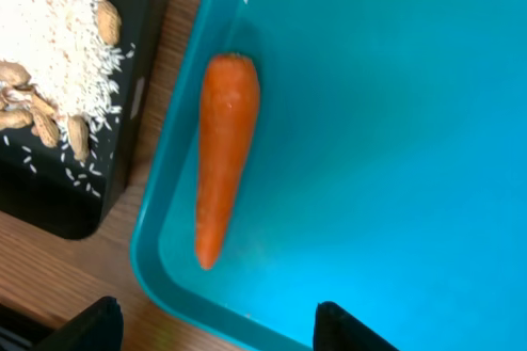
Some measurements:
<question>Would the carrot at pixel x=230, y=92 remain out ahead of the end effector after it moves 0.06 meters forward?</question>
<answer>yep</answer>
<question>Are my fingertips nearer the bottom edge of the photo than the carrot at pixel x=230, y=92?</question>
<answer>yep</answer>
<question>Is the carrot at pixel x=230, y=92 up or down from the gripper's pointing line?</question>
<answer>up</answer>
